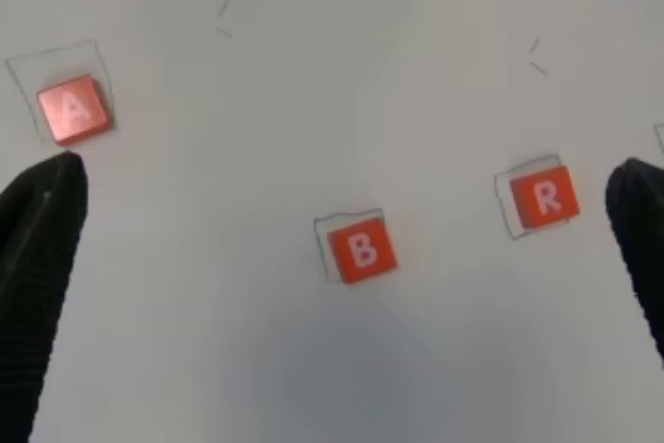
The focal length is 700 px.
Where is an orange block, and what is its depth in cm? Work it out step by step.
Pixel: (366, 259)
Opposite edges: (353, 223), (371, 276)
Apparent size = sqrt((371 - 353)**2 + (276 - 223)**2) = 56 px
Actual size ~ 3.0 cm
Depth = focal length * actual size / apparent size = 700 * 3.0 / 56 = 37.5 cm
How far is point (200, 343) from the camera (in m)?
0.38
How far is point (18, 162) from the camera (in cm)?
37.4
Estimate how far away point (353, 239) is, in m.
0.38
